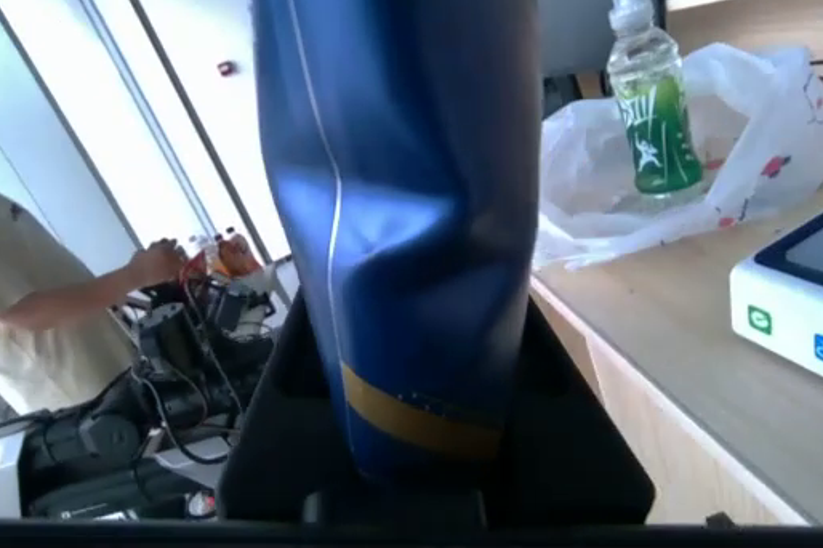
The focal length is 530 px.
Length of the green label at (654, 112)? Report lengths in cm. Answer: 13.1 cm
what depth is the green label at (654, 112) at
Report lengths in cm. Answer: 61.9 cm
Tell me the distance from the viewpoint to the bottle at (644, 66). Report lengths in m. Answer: 0.597 m
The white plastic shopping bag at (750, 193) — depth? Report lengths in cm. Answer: 52.1 cm
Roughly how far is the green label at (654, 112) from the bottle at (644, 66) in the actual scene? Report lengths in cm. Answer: 5.6 cm
